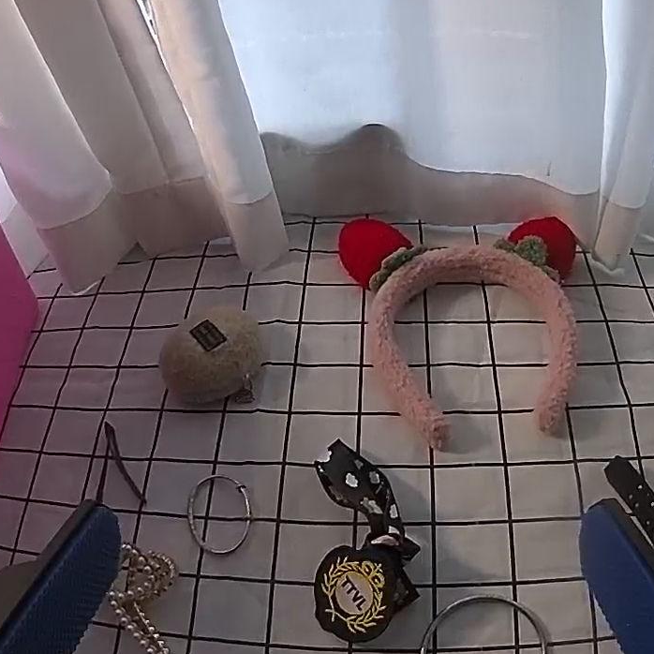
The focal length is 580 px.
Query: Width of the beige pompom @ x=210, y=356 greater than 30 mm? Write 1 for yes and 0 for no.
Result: 1
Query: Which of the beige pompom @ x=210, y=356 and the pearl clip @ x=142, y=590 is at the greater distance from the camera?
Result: The beige pompom is the farther one.
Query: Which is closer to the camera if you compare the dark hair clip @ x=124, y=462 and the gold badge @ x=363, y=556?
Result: Looks like the gold badge.
